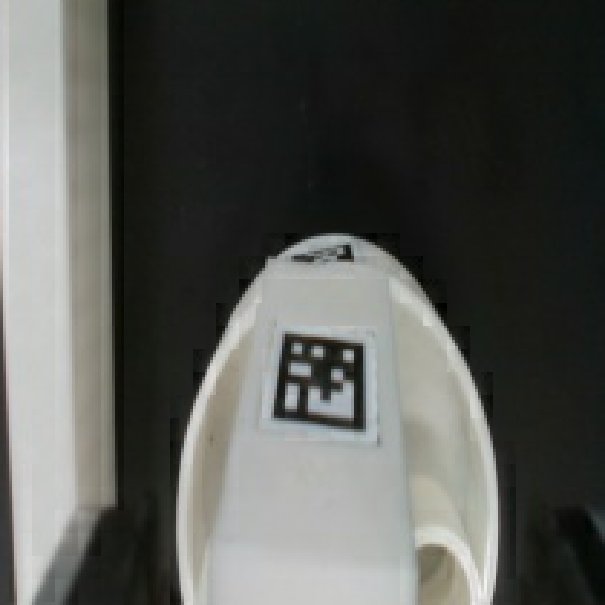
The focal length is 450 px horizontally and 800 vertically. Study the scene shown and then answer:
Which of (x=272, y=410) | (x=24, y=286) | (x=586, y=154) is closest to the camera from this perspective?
(x=272, y=410)

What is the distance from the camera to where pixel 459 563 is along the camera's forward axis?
0.495ft

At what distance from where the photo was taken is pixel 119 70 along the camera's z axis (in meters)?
0.159

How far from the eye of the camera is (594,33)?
0.502 feet

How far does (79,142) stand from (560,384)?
172 mm

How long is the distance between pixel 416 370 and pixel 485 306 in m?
0.031

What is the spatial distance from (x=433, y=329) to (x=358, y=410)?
4.8 cm

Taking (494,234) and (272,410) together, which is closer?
(272,410)

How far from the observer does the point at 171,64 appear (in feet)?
0.520

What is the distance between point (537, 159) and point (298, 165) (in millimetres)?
84

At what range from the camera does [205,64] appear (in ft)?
0.519

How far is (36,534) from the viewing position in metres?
0.145

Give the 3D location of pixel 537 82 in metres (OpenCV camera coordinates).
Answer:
(0.081, -0.043, 0.155)

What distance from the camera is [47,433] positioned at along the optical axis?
0.142m

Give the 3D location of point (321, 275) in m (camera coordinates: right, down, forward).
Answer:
(0.005, -0.004, 0.128)

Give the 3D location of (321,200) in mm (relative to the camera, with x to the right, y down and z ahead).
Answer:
(7, -21, 162)

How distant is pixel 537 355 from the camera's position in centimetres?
16.7

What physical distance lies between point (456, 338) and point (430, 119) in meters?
0.046

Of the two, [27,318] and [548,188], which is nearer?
[27,318]

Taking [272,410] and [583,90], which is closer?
[272,410]

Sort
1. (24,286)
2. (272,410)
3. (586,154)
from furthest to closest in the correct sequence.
(586,154)
(24,286)
(272,410)

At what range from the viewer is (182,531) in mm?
144

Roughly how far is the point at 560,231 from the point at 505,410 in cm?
4.1
